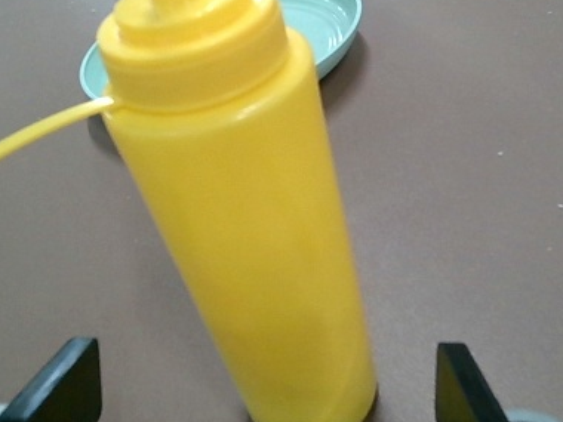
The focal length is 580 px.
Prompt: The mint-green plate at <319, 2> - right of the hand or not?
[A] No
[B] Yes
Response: B

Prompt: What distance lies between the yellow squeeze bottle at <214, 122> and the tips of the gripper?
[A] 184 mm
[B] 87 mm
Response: B

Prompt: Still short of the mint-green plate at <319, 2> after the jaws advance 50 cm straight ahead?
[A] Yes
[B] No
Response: B

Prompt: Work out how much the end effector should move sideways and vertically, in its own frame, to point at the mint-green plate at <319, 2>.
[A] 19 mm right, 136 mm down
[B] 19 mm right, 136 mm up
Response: B

